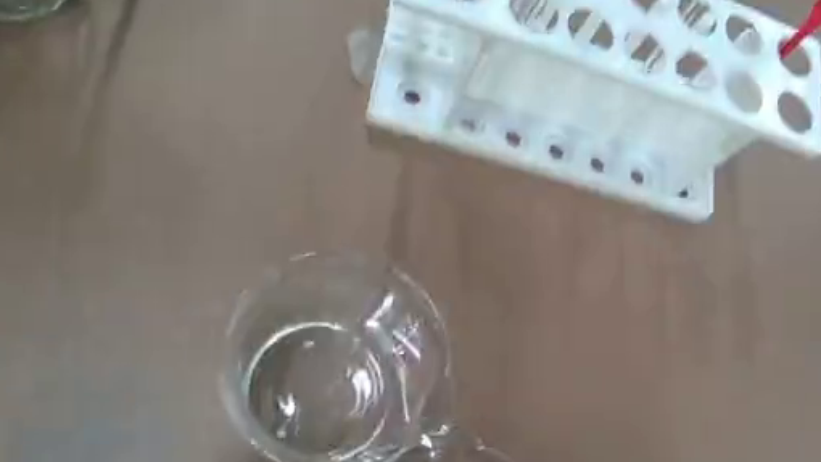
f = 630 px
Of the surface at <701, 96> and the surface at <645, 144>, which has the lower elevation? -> the surface at <645, 144>
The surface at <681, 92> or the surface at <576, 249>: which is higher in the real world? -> the surface at <681, 92>
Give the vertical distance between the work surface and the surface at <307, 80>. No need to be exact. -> 0 centimetres
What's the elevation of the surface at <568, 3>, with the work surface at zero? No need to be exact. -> 10 centimetres
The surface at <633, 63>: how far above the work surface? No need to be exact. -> 10 centimetres
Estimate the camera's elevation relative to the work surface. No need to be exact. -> 31 centimetres
